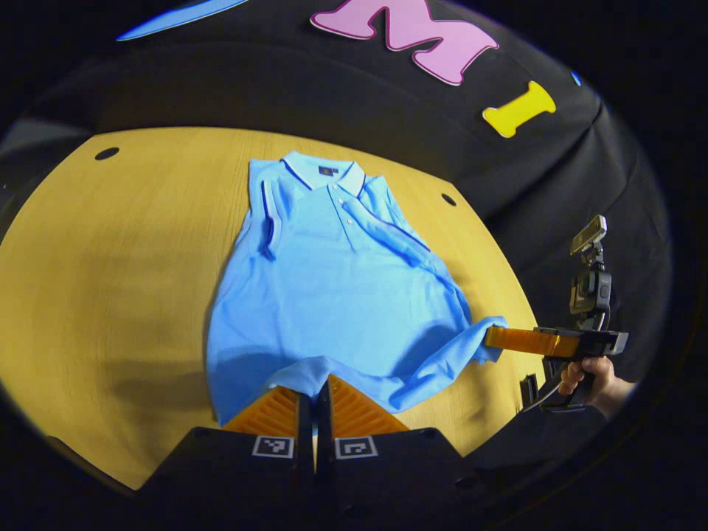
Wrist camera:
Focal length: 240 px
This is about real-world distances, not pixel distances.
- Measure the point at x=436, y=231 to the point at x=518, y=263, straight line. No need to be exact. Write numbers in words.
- Four hundred sixty-one millimetres.
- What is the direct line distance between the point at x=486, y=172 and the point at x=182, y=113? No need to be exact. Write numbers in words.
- Nine hundred thirteen millimetres.
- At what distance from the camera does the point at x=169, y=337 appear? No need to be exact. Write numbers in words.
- One hundred forty-eight millimetres.
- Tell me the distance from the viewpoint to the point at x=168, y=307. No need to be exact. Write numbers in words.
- One hundred sixty-three millimetres.
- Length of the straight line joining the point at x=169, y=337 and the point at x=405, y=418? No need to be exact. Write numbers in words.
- Two hundred forty-six millimetres.
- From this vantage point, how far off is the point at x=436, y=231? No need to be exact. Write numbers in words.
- Four hundred sixty-nine millimetres.
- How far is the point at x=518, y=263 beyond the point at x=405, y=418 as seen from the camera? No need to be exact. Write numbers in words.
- Four hundred eighty-two millimetres.
